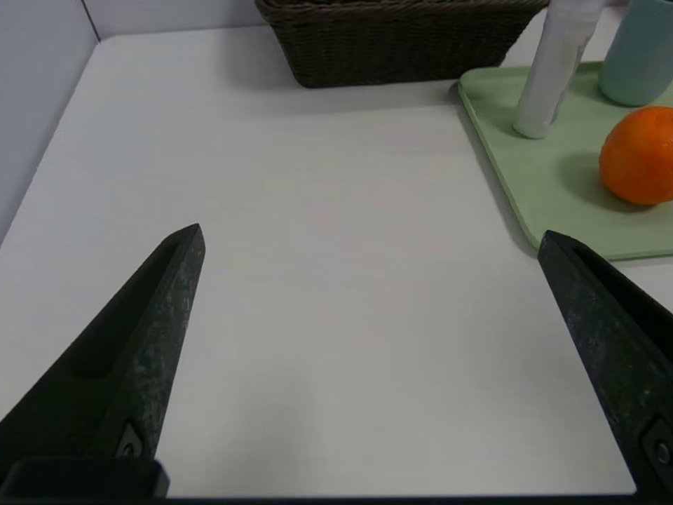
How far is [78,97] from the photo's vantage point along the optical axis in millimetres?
522

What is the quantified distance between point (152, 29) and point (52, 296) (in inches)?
16.57

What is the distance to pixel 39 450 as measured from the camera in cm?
6.2

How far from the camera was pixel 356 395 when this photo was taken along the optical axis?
0.926 feet

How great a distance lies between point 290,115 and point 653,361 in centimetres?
44.4

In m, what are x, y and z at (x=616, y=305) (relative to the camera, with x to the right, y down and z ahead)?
(0.058, 0.011, 0.092)

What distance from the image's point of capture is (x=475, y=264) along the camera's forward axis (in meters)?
0.343

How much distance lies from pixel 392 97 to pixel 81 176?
0.325 metres

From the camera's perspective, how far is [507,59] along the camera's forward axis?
52.8cm

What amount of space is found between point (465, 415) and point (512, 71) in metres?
0.391

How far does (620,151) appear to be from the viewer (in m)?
0.352

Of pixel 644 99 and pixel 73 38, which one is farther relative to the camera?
pixel 73 38

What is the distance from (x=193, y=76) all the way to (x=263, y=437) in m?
0.439

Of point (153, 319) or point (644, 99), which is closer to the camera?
point (153, 319)

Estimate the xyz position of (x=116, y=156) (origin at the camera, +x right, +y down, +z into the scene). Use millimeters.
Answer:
(-219, -95, 448)

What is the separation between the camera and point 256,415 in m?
0.277

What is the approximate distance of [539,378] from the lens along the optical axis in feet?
0.929

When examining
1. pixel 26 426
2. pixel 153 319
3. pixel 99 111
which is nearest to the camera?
pixel 26 426

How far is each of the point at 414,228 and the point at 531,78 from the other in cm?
17.9

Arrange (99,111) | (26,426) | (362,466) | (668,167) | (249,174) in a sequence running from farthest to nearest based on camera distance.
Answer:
(99,111) → (249,174) → (668,167) → (362,466) → (26,426)

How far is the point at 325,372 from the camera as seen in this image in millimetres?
293

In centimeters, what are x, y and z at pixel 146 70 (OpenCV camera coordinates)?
(-23.4, -22.3, 55.5)

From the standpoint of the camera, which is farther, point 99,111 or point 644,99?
point 99,111
